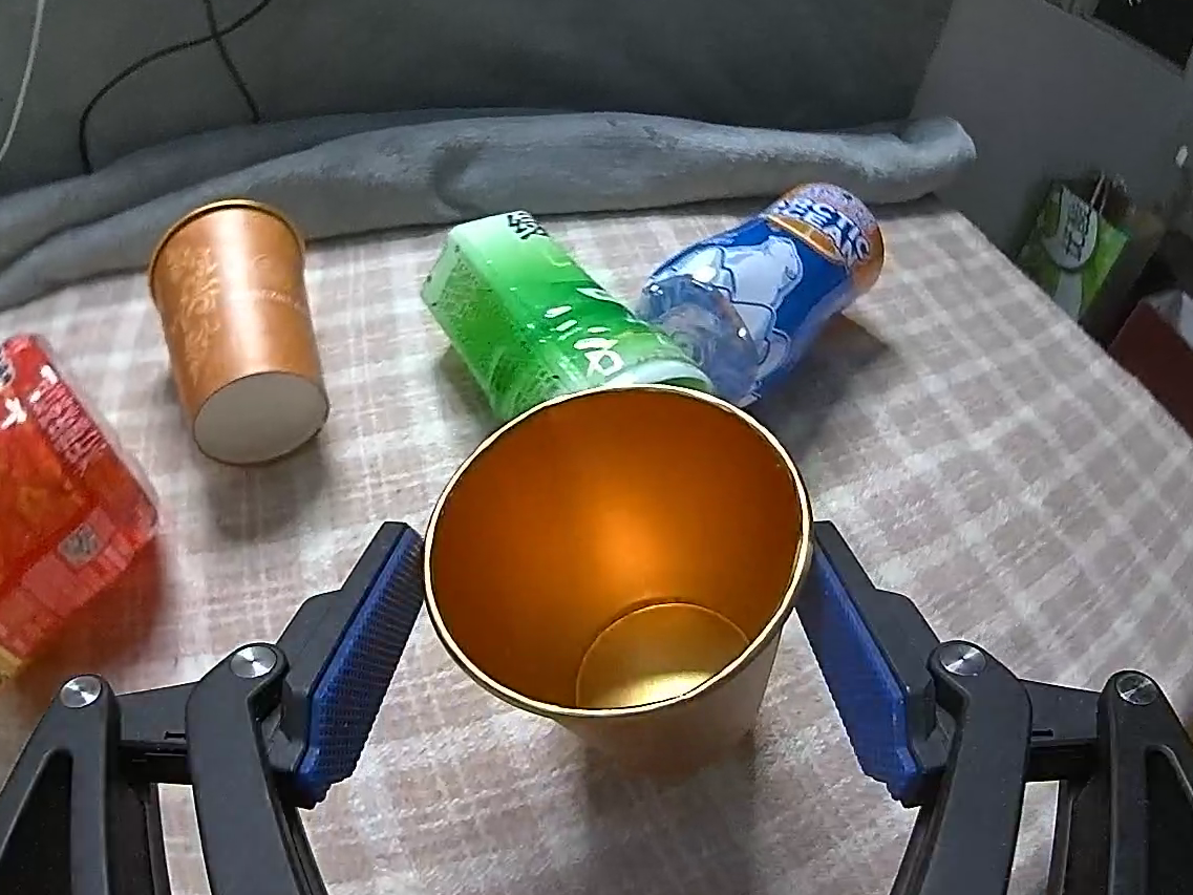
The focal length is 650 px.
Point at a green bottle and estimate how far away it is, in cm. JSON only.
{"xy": [536, 331], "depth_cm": 20.6}
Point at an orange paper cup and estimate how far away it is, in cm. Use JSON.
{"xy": [228, 274], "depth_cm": 20.4}
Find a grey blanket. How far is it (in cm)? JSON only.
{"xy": [344, 174], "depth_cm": 30.3}
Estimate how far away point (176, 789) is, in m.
0.126
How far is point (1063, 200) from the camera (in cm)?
58.6
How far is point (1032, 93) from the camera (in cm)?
49.8
